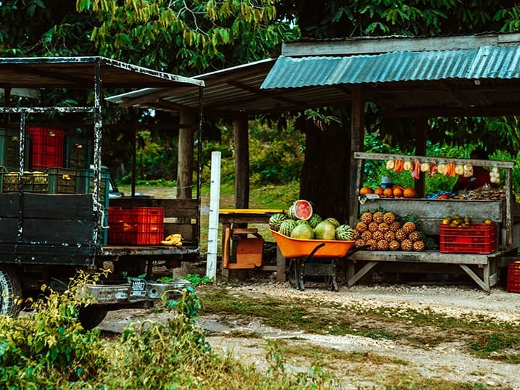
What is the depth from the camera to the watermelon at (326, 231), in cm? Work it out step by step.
Opposite edges: (313, 230), (335, 230)
Actual span parallel to the image plane ~ 31.4 cm
Span in pixels = 335 - 313 = 22 px
Focal length ~ 870 px
Distance from the camera = focal length * actual span / span in pixels = 870 * 31.4 / 22 = 1241.7 cm
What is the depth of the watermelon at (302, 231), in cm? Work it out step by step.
Opposite edges: (290, 233), (313, 234)
Actual span parallel to the image plane ~ 32.9 cm
Span in pixels = sqrt((313 - 290)**2 + (234 - 233)**2) = 23 px
Distance from the camera = focal length * actual span / span in pixels = 870 * 32.9 / 23 = 1244.5 cm
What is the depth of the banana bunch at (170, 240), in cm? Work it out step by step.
Opposite edges: (161, 241), (182, 243)
Actual span parallel to the image plane ~ 22.7 cm
Span in pixels = sqrt((182 - 161)**2 + (243 - 241)**2) = 21 px
Distance from the camera = focal length * actual span / span in pixels = 870 * 22.7 / 21 = 940.4 cm
